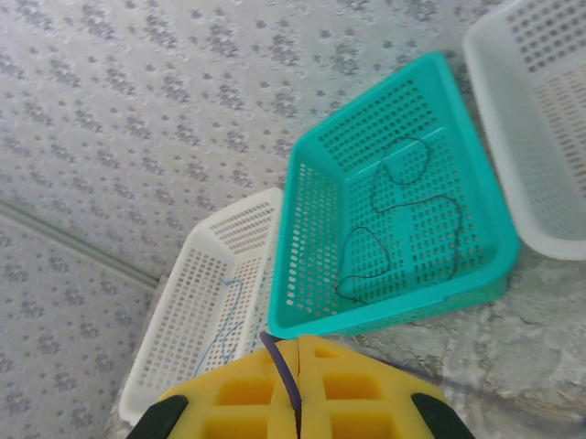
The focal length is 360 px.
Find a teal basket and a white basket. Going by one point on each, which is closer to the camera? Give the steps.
Teal basket: at (336, 247), depth ≈ 52.4 cm
White basket: at (526, 49), depth ≈ 43.5 cm
Compare the depths: 43.5 < 52.4
Answer: white basket
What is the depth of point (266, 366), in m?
0.075
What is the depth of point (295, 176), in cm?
54.8
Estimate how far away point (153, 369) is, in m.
0.566
